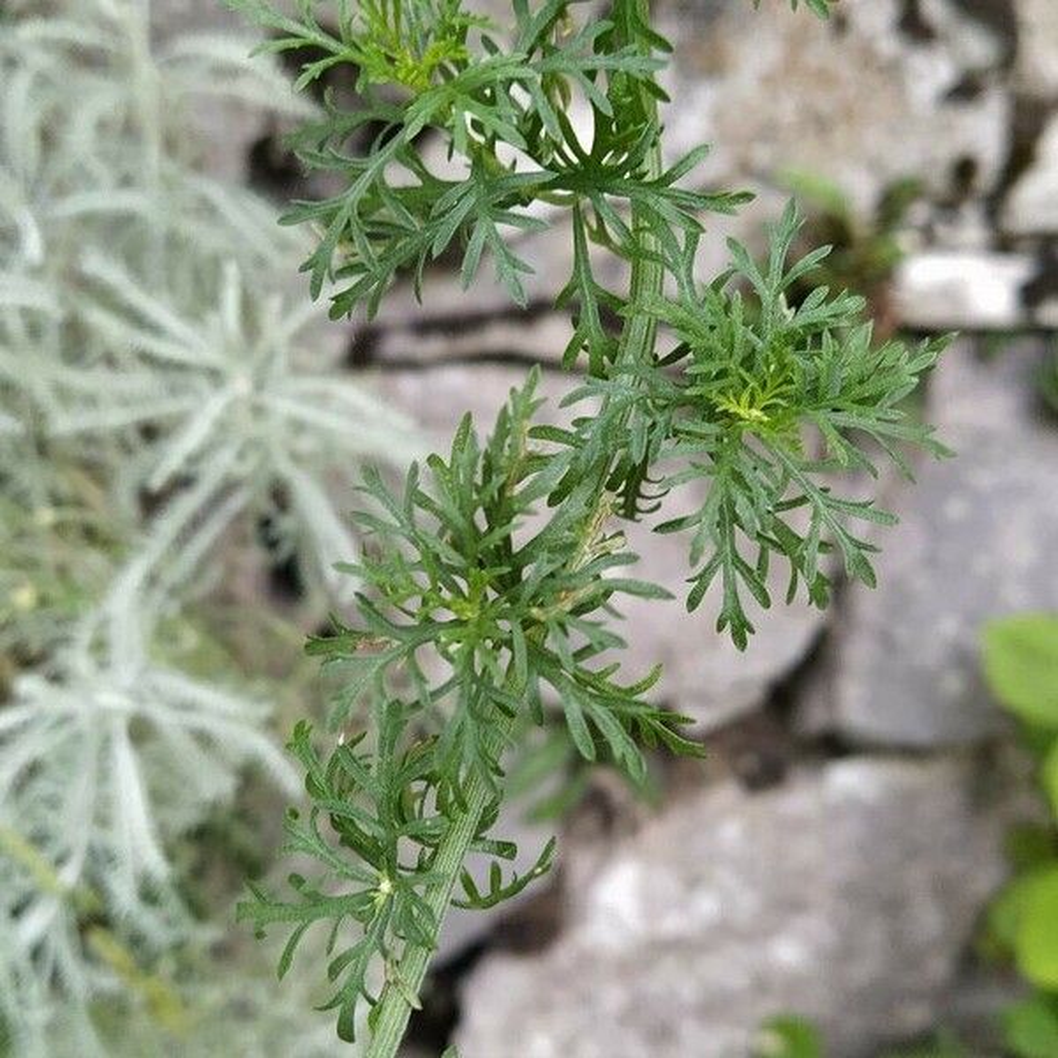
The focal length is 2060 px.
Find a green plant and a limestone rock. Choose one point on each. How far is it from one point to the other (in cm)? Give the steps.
Green plant: at (856, 233), depth ≈ 50.8 cm
Limestone rock: at (759, 923), depth ≈ 54.5 cm
Gap across the image ≈ 17.9 cm
Depth gap = 54.5 - 50.8 = 3.7 cm
Distance = √(gap across the image² + depth gap²) = √(17.9² + 3.7²) = 18.3 cm
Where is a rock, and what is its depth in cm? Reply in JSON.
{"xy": [663, 561], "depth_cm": 51.2}
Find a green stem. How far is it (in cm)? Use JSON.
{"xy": [438, 905], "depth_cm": 28.5}
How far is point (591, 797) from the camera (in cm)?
53.9
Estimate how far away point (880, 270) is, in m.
0.510
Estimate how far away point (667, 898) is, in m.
0.541
